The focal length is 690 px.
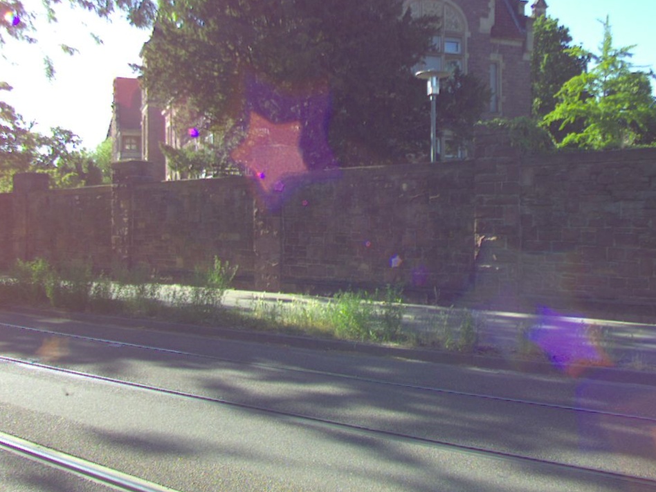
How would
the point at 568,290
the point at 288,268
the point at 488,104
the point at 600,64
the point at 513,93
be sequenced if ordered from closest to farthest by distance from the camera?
the point at 568,290 → the point at 288,268 → the point at 488,104 → the point at 513,93 → the point at 600,64

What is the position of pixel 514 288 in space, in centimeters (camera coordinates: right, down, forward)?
(277, 61, 1028)

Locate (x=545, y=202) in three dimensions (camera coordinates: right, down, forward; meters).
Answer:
(3.17, -0.63, 10.03)

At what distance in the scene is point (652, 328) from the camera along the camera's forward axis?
8744 mm

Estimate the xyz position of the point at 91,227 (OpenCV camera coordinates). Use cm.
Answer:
(-586, -47, 1713)

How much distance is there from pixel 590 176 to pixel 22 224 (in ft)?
50.7

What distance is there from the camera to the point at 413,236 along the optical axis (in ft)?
37.5

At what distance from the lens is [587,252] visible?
31.9ft

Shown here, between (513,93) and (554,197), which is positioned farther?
(513,93)

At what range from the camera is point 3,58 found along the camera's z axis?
19932 mm

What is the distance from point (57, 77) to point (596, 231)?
1601 centimetres

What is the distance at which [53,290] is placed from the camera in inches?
462

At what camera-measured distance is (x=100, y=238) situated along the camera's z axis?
17076 millimetres

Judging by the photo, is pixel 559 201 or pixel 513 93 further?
pixel 513 93

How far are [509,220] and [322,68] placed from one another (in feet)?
30.2

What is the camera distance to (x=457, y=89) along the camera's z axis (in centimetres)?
1950

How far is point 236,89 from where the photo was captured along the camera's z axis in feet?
60.2

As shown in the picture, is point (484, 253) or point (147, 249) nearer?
point (484, 253)

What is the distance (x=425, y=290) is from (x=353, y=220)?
1.87 m

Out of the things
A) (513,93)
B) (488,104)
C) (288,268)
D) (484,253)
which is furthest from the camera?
(513,93)

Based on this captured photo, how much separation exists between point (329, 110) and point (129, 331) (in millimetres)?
8831

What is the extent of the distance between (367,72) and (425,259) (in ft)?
24.1

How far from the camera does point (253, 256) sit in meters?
13.7
